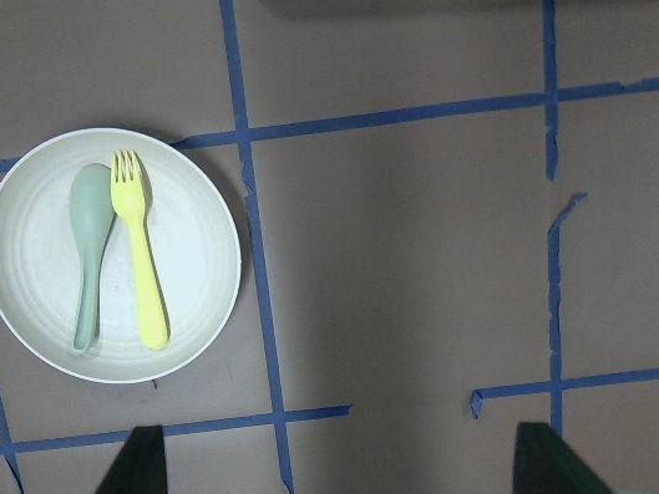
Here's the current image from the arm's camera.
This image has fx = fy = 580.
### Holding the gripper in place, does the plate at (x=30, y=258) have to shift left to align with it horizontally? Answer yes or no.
no

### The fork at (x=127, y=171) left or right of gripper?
left

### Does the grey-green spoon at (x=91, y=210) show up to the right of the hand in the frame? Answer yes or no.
no

